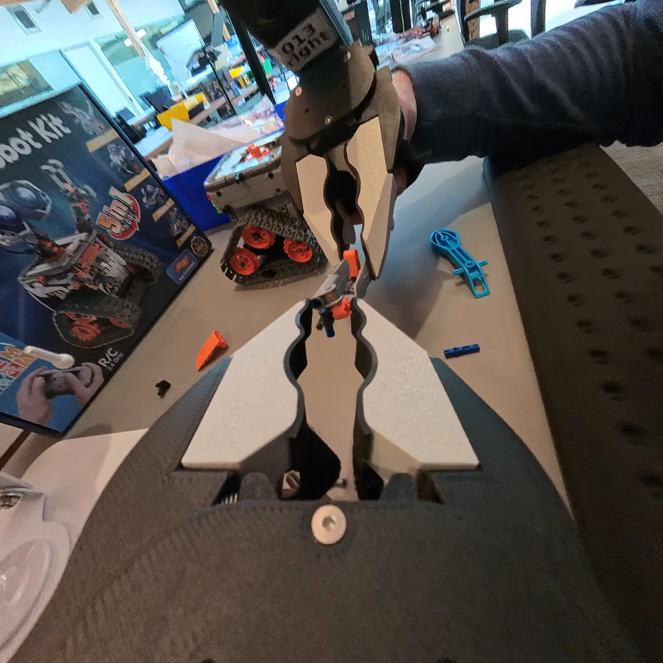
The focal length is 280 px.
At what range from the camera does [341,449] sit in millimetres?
191

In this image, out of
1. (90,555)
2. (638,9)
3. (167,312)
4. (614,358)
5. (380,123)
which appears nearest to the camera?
(90,555)

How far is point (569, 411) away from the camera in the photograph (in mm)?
149

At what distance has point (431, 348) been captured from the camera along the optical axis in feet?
0.71

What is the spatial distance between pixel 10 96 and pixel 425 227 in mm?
7538

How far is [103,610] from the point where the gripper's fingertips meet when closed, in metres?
0.13

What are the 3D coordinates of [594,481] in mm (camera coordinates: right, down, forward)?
(121, 69, 128)

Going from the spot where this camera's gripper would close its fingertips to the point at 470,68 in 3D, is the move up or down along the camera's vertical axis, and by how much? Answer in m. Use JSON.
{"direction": "up", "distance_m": 0.211}

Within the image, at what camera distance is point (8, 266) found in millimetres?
259

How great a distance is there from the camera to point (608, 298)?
0.566ft

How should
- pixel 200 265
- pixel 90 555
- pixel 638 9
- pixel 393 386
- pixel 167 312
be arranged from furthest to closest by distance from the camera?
pixel 200 265, pixel 167 312, pixel 638 9, pixel 393 386, pixel 90 555

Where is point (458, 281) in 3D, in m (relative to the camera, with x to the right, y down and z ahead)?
(0.114, -0.045, 0.249)

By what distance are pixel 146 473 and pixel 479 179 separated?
0.41 meters

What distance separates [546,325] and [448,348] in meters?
0.06

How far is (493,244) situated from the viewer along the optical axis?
0.26 metres

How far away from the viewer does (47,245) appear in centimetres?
28.1

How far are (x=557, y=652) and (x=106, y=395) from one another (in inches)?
15.71

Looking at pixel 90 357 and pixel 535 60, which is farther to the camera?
pixel 90 357

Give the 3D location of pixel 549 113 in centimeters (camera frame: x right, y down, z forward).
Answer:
(20.1, -20.1, 25.7)

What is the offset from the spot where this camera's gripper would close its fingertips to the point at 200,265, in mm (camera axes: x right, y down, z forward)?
(-210, -90, 293)

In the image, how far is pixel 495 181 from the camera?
0.30 meters

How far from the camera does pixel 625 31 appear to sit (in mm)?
231

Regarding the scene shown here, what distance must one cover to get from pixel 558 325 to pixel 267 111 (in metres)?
0.61

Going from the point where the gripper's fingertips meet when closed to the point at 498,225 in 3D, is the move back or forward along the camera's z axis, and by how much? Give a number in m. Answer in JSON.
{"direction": "forward", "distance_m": 0.120}

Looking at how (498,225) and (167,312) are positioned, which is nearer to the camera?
(498,225)

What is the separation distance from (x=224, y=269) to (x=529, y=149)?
36.8 cm

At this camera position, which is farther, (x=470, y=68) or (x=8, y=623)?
(x=470, y=68)
